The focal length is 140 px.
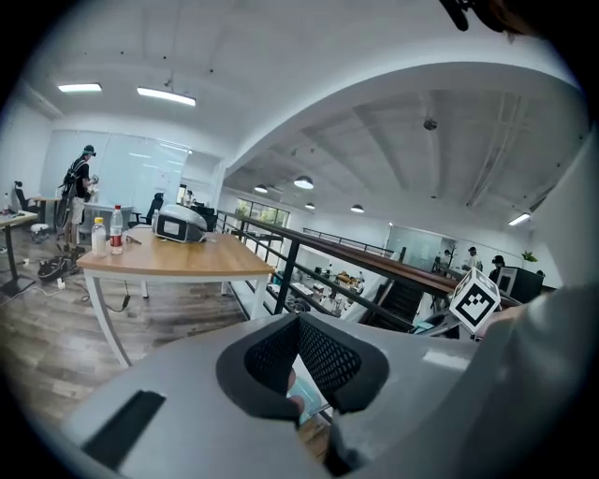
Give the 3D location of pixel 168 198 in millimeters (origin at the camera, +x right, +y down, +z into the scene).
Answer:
(-3117, -1022, 2617)

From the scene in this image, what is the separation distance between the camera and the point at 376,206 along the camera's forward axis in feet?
19.405

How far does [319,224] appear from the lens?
798.8 centimetres

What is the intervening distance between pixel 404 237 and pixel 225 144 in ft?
25.389

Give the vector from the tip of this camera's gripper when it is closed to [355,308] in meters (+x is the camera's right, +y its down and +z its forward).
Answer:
(1.282, 1.499, 2.888)

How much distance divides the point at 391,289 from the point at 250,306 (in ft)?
17.828

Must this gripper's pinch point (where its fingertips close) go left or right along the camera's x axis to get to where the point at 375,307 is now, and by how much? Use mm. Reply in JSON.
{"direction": "right", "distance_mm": 357}

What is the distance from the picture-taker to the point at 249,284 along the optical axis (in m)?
1.600

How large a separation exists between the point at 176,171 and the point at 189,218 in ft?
10.757

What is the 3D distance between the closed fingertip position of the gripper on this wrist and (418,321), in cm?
29.4

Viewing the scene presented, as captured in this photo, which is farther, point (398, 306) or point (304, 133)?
point (398, 306)

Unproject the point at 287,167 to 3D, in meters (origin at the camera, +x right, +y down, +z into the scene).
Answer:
(-0.498, -3.147, 5.661)

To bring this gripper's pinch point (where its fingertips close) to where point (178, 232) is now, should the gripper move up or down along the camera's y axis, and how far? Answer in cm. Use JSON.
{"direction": "up", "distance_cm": 11.6}

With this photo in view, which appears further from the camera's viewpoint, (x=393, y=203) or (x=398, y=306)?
(x=393, y=203)

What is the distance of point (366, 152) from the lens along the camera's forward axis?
11.725 ft

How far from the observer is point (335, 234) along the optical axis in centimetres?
735.8

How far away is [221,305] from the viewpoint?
1398 millimetres

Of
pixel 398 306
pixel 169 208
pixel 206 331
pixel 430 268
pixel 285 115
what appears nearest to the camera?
pixel 169 208

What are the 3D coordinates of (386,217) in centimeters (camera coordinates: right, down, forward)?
(380.9, -105.6, 565.7)

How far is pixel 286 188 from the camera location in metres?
6.944

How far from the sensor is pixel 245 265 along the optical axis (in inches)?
31.07

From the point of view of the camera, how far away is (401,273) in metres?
0.519

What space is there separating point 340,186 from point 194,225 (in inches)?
263.89

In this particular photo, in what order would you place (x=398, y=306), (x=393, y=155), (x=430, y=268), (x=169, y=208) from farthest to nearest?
(x=430, y=268), (x=398, y=306), (x=393, y=155), (x=169, y=208)

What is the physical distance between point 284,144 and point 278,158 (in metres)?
1.012

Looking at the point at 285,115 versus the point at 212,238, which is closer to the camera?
the point at 212,238

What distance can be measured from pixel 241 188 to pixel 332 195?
178.82 inches
